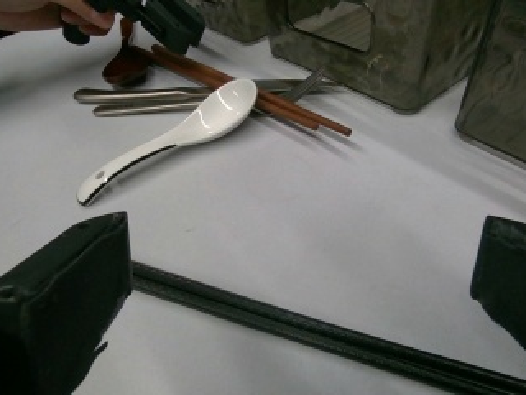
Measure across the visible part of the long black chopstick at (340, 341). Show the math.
Real size ≈ 1.0 cm
Edges: (337, 354), (344, 329)
Apparent size = √((344 − 337)² + (354 − 329)²) = 26 px
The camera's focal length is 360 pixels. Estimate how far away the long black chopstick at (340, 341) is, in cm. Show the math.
Depth = focal length × real size ÷ apparent size = 360 × 1.0 ÷ 26 = 13.8 cm
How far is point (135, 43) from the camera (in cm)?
36.8
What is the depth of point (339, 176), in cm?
20.2
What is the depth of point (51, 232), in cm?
20.7
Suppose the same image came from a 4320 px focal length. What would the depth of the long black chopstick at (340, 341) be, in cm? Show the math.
Depth = focal length × real size ÷ apparent size = 4320 × 1.0 ÷ 26 = 166.2 cm
